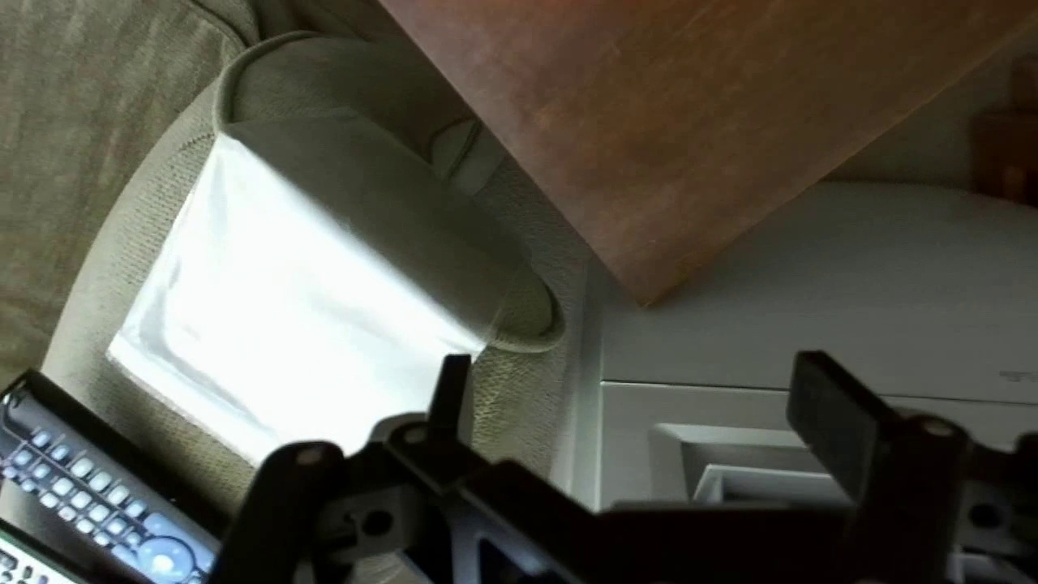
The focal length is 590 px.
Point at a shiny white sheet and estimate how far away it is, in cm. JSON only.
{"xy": [300, 316], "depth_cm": 26.0}
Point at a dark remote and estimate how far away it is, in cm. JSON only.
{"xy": [98, 487], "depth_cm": 26.2}
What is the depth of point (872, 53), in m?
0.307
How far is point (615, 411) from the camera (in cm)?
29.5
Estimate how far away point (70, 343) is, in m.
0.301
